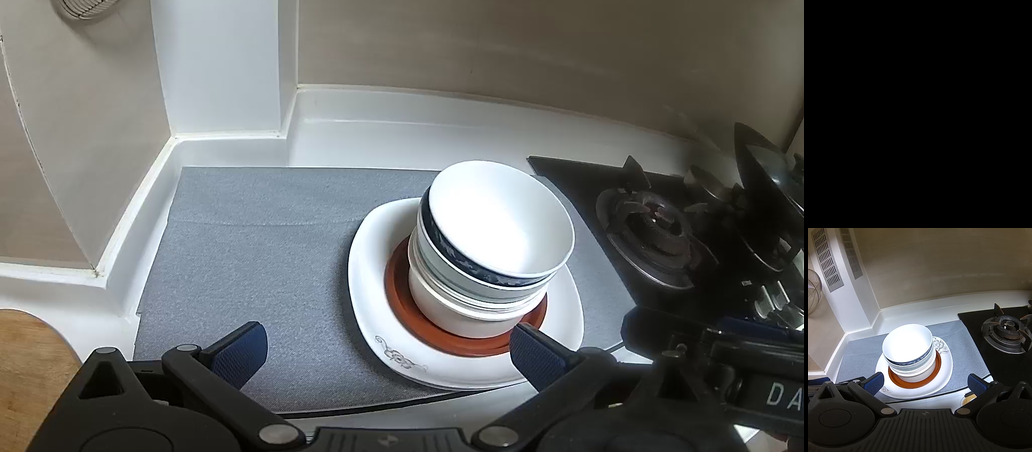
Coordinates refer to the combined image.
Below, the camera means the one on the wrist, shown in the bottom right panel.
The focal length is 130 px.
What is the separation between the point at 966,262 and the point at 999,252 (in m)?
0.19

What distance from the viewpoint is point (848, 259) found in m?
0.36

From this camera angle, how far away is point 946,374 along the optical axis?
0.951ft

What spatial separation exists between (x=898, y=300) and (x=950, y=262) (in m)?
0.30

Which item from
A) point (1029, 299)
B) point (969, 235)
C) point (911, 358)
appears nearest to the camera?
point (911, 358)

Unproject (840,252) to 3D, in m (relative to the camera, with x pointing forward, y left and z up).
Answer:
(0.305, 0.281, 0.303)

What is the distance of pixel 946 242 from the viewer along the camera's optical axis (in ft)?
1.36

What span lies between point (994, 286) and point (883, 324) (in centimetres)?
59.7

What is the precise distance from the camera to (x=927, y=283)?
544 mm

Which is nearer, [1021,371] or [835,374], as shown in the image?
[1021,371]

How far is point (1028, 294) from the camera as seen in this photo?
0.51 meters

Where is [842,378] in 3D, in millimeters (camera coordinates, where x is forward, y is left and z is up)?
(384, 279, -135)

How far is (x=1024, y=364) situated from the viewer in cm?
27.9

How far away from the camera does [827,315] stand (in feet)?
1.37

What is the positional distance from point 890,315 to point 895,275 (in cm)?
20.1

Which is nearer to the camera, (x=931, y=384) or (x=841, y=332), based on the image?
(x=931, y=384)

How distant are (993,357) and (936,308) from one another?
0.37 m

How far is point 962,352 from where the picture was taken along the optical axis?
1.209 ft

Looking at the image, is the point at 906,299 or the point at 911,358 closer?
the point at 911,358

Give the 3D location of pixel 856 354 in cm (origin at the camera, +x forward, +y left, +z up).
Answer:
(45.9, 25.0, -5.7)

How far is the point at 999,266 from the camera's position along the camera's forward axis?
0.46 m

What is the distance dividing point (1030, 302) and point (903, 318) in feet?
2.12

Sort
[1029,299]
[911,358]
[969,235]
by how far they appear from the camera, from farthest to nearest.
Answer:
[1029,299] → [969,235] → [911,358]
